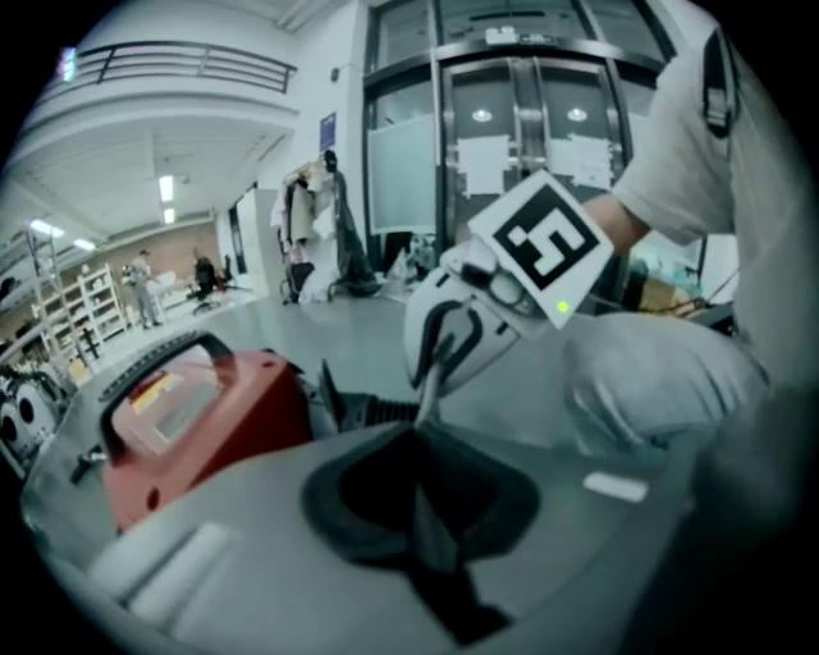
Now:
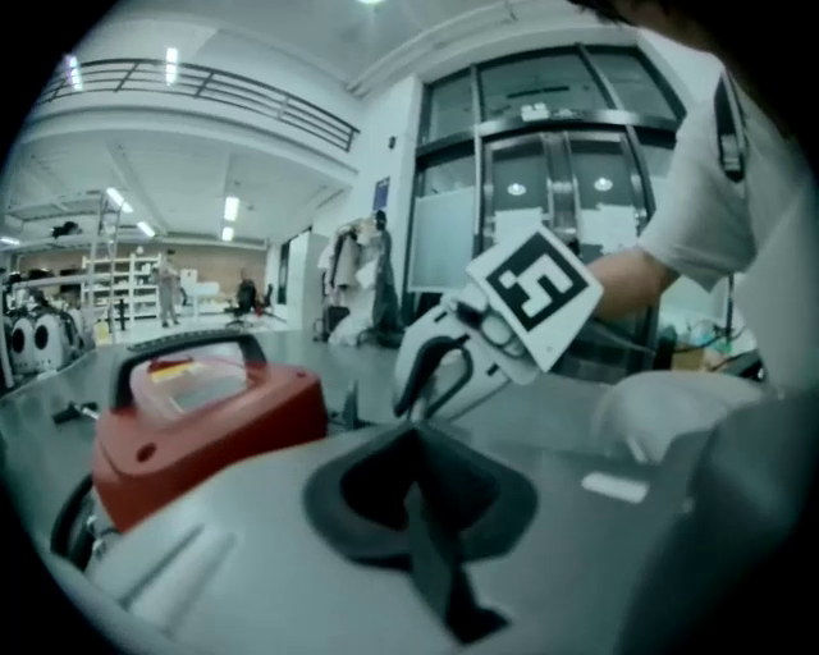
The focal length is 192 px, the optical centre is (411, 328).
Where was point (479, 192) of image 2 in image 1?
[438, 120]
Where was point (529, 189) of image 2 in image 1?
[494, 116]
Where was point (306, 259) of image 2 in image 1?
[257, 219]
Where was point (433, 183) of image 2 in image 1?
[386, 113]
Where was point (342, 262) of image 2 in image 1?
[296, 215]
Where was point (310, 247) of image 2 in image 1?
[259, 205]
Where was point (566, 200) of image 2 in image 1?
[535, 128]
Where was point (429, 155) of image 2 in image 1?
[379, 83]
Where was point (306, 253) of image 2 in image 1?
[256, 213]
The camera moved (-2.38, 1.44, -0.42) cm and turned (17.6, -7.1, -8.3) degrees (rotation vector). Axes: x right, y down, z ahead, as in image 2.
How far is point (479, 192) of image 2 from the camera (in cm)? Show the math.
Match in image 1: (438, 120)
Lens distortion: too large to triangulate
Depth ≈ 174.1 cm
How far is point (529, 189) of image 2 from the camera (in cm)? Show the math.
Match in image 1: (494, 116)
Lens distortion: too large to triangulate
Depth ≈ 147.3 cm
